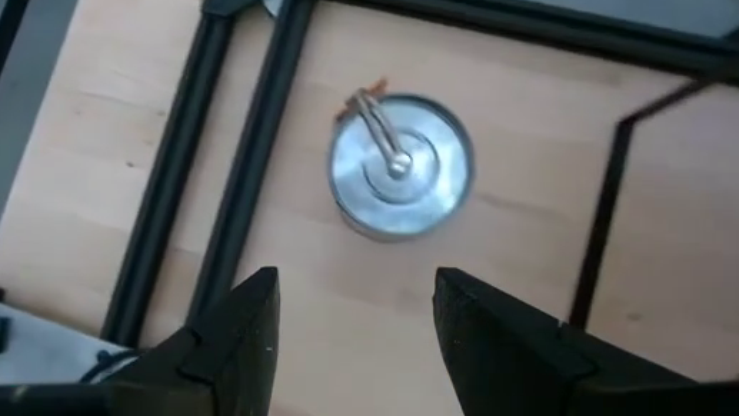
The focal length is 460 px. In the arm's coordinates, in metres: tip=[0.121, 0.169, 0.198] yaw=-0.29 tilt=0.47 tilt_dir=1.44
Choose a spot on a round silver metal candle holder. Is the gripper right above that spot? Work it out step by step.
Round silver metal candle holder: pixel (402, 157)
Where the gripper would land: (350, 262)
Gap right in the picture ≈ 0.027 m
Gap up in the picture ≈ 0.055 m
Picture right, in the arm's axes = (cos(yaw), sin(yaw)) = (cos(-0.29), sin(-0.29)) = (0.958, -0.286)
Picture up, in the arm's axes = (-sin(yaw), cos(yaw)) = (0.286, 0.958)
Move = gap right · picture right + gap up · picture up = 0.027 · (0.958, -0.286) + 0.055 · (0.286, 0.958) = (0.042, 0.045) m
Target = tip + move = (0.121, 0.169) + (0.042, 0.045) = (0.163, 0.214) m
Length of the move = √(0.042² + 0.045²) = 0.062 m
Lined up (within 0.02 m)? 0.062 ≥ 0.02, so no
